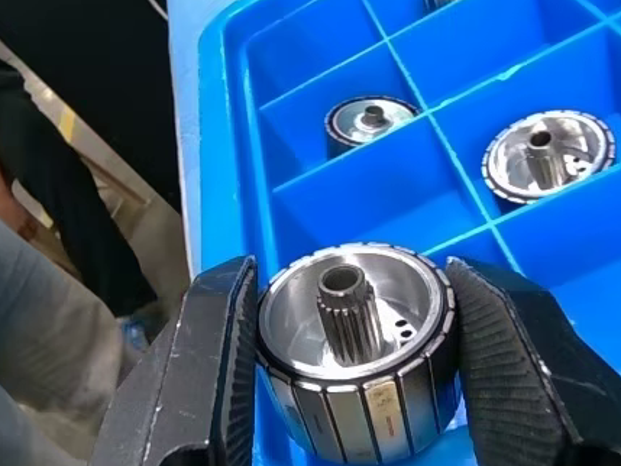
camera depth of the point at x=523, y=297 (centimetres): 7.8
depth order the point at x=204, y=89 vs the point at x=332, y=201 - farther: point at x=204, y=89
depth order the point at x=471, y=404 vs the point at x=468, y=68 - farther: point at x=468, y=68
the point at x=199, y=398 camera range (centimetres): 6.3
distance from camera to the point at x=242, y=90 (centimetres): 22.0
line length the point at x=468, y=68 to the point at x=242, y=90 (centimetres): 8.5
